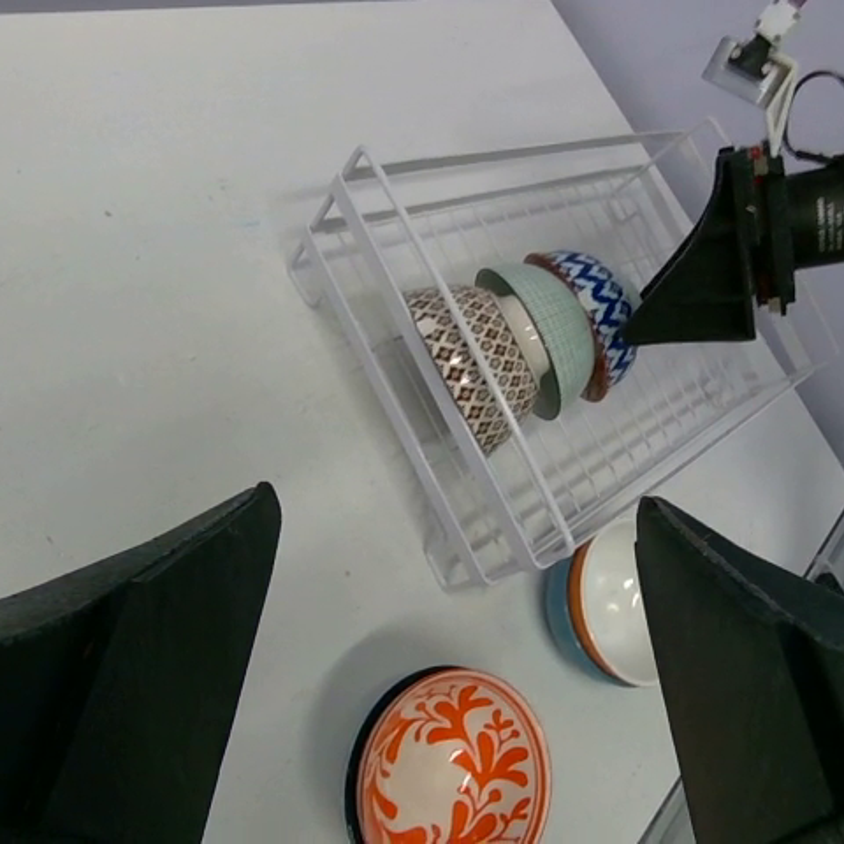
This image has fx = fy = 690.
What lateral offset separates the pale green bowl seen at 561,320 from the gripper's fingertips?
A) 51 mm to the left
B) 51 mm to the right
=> B) 51 mm to the right
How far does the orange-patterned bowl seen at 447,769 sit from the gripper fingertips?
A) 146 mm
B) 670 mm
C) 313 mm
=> C) 313 mm
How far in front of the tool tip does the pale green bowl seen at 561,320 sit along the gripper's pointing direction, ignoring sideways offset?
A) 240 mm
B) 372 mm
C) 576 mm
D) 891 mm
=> A) 240 mm
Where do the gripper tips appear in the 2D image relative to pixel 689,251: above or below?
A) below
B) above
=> A) below
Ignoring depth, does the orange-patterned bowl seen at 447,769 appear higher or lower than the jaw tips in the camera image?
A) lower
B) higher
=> A) lower
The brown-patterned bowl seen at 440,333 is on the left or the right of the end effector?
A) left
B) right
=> A) left
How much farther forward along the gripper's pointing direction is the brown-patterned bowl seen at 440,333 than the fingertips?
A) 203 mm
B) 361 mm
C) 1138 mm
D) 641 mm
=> A) 203 mm
